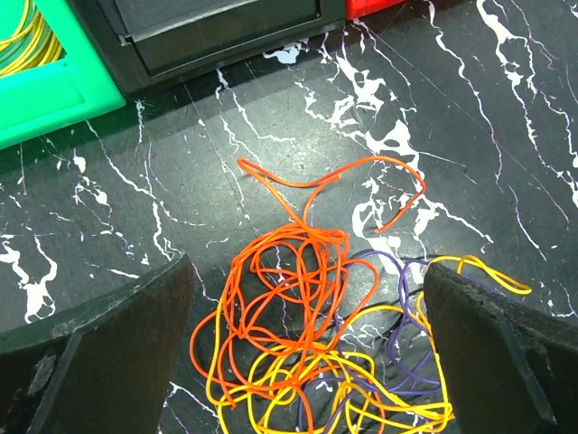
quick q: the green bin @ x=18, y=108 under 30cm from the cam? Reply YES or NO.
YES
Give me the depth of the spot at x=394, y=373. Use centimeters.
22.9cm
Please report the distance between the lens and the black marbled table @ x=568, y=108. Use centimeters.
24.3cm
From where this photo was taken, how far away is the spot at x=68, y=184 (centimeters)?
22.0cm
